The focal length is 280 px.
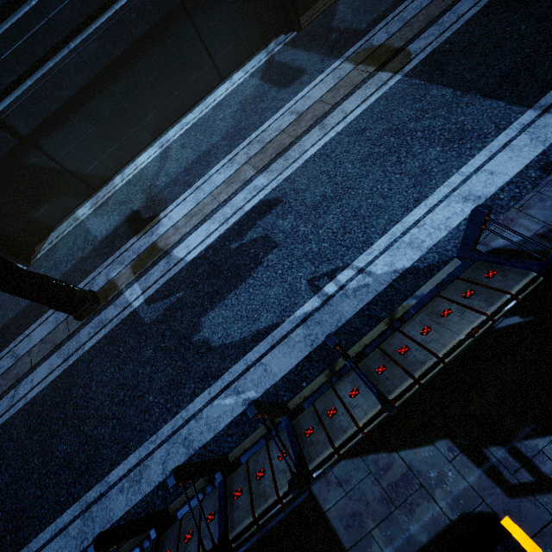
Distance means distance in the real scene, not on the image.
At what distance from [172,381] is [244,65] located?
34.4 ft

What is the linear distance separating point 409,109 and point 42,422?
10.4 m

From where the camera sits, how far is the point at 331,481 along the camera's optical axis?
362 centimetres

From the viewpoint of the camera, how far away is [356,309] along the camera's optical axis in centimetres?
448

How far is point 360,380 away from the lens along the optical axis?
3.59 meters

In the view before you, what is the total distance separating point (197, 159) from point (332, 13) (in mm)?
6657

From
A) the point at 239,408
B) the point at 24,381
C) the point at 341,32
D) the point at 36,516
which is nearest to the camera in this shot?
the point at 239,408

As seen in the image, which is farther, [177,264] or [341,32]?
[341,32]

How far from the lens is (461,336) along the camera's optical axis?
315cm

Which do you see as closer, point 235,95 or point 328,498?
point 328,498

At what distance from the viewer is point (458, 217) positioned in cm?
450

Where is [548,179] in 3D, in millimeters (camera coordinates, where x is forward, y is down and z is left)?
(4234, -1475, -4175)

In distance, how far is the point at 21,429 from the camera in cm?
615

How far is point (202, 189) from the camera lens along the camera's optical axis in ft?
24.6

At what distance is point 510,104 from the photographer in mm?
5055

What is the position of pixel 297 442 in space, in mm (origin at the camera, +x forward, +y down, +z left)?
(3457, 2080, -275)

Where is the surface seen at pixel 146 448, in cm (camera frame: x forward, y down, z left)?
(482, 300, 227)

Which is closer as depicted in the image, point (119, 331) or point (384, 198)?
point (384, 198)

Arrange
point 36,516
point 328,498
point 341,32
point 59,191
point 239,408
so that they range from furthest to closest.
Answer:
1. point 59,191
2. point 341,32
3. point 36,516
4. point 239,408
5. point 328,498

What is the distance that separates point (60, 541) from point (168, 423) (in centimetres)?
258

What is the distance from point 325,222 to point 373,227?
3.02 feet

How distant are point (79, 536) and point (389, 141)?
914 cm

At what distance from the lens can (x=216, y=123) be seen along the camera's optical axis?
8.75m
